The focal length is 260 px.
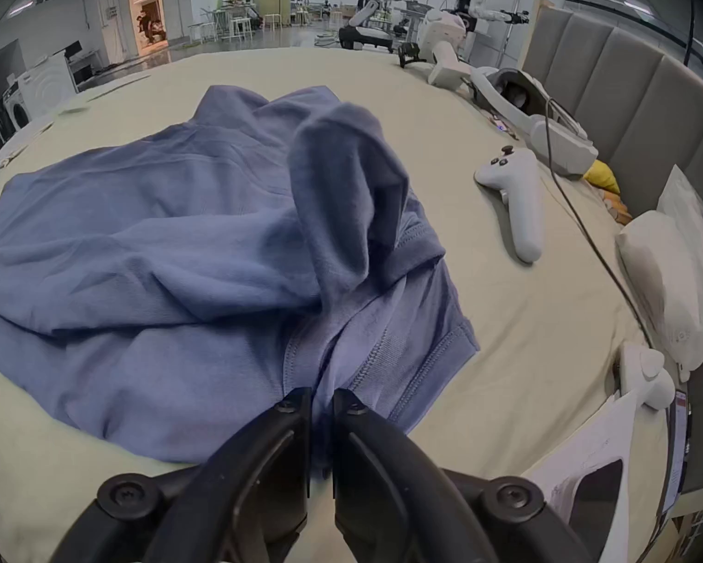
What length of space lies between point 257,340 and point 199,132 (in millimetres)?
180

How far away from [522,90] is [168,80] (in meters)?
0.73

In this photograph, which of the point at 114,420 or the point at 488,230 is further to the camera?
the point at 488,230

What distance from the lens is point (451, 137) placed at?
27.7 cm

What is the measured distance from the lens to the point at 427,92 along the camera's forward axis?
0.38m

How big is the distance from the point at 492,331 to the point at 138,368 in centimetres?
20.1

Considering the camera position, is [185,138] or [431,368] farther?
[185,138]

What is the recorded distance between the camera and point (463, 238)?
185mm

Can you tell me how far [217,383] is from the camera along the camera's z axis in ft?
0.34

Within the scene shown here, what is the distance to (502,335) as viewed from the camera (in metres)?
0.15

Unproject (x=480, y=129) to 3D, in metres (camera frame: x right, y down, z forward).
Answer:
(0.193, -0.217, 0.313)

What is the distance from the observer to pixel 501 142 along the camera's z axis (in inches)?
11.90

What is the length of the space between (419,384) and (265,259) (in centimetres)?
9.7

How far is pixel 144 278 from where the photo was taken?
0.342ft

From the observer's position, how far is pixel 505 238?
0.20 meters

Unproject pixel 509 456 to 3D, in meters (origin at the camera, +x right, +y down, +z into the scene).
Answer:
(0.090, 0.096, 0.108)

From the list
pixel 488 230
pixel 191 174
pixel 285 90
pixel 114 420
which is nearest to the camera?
pixel 114 420

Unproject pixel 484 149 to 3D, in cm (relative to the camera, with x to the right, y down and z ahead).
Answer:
(17.1, -16.2, 27.7)

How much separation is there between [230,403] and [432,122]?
36.3 cm

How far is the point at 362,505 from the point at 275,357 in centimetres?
7.4

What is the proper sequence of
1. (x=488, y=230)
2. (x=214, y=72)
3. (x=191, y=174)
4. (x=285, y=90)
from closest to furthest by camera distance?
(x=191, y=174) < (x=488, y=230) < (x=285, y=90) < (x=214, y=72)

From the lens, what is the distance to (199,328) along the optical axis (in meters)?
0.11

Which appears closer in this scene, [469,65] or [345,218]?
[345,218]
